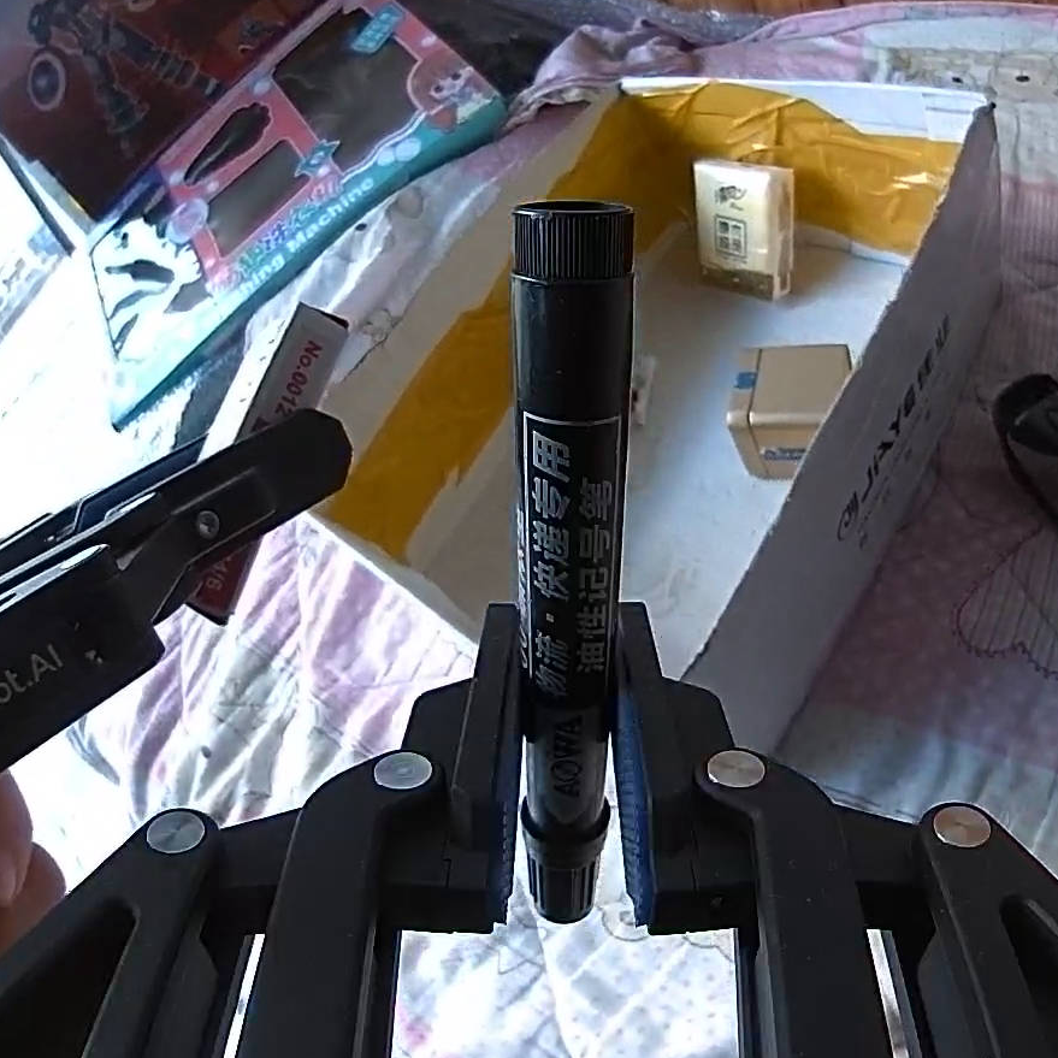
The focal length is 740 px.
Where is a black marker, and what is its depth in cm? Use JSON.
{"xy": [568, 247], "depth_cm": 7.7}
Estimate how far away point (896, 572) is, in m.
0.293
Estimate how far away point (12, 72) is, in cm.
60.7
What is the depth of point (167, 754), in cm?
40.5
